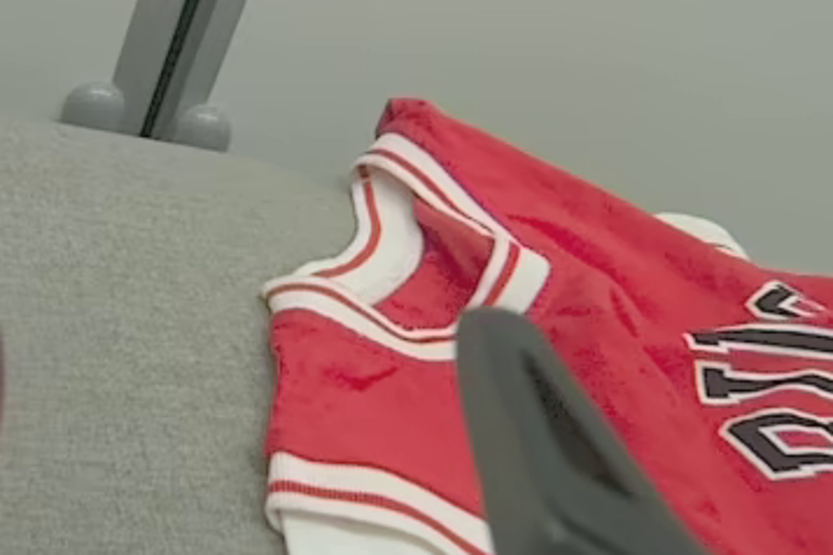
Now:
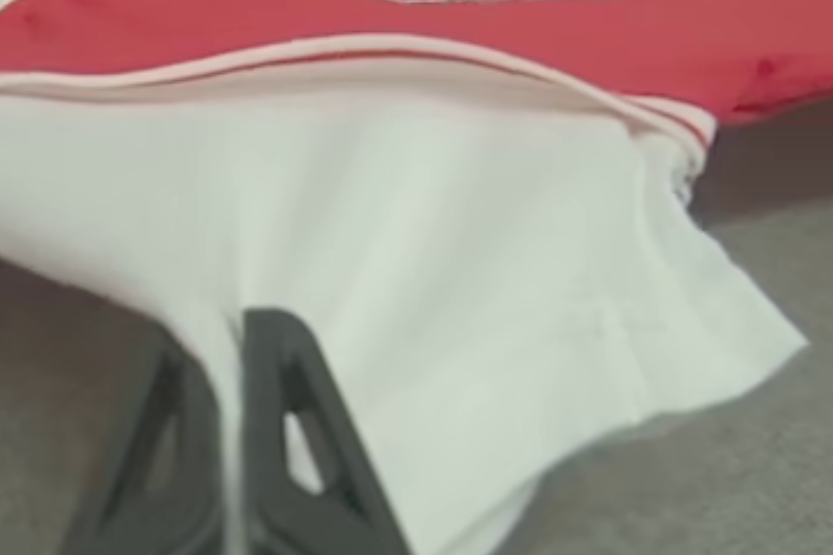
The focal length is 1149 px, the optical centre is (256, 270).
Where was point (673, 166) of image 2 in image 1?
hidden
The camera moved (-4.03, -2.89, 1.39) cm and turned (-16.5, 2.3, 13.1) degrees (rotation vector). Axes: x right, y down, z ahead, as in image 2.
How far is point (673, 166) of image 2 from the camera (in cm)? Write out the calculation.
In image 1: hidden, so can't triangulate
Depth by eye ≈ 19.1 cm
